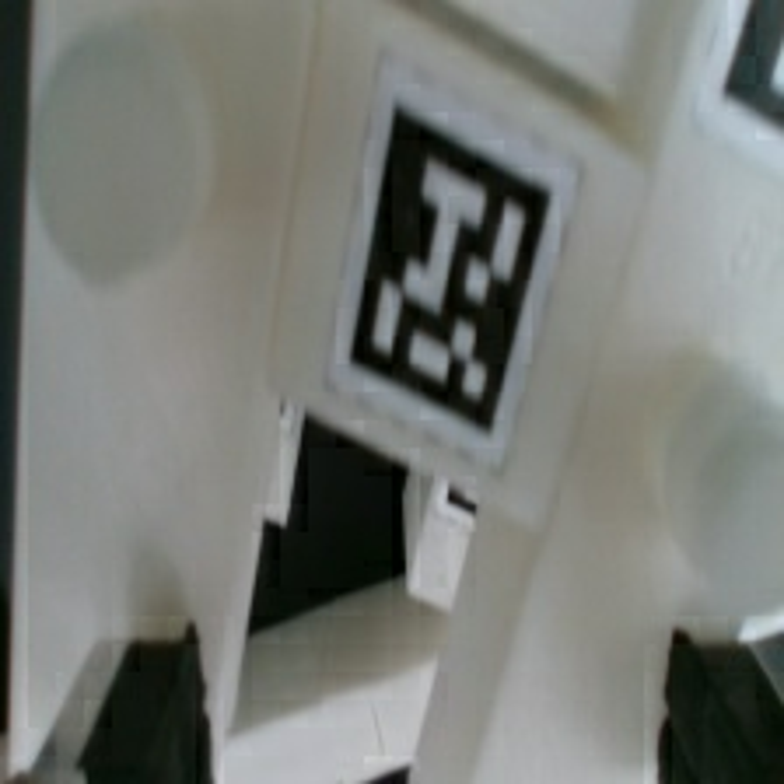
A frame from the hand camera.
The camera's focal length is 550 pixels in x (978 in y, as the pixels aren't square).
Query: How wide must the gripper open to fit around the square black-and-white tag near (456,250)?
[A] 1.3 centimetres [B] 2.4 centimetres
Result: B
